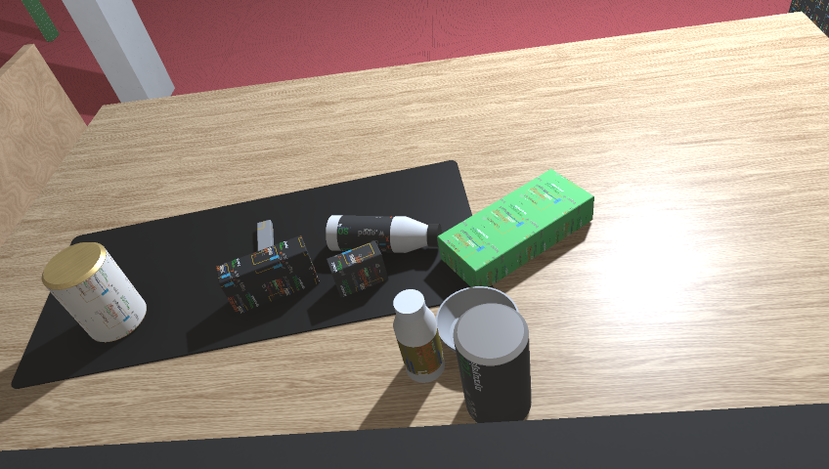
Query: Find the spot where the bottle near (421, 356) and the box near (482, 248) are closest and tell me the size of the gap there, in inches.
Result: approximately 3.5 inches
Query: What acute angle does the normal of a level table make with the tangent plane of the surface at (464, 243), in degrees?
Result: approximately 90 deg
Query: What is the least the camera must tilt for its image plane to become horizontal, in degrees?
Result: approximately 46 deg
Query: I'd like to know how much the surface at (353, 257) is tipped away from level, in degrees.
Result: approximately 0 deg
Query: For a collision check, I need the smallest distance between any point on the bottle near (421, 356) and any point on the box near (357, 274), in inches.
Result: approximately 4.4 inches
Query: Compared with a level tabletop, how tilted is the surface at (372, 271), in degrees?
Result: approximately 90 deg
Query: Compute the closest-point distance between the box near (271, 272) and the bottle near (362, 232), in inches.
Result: approximately 1.0 inches
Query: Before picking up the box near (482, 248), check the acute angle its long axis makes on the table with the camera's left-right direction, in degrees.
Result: approximately 34 deg
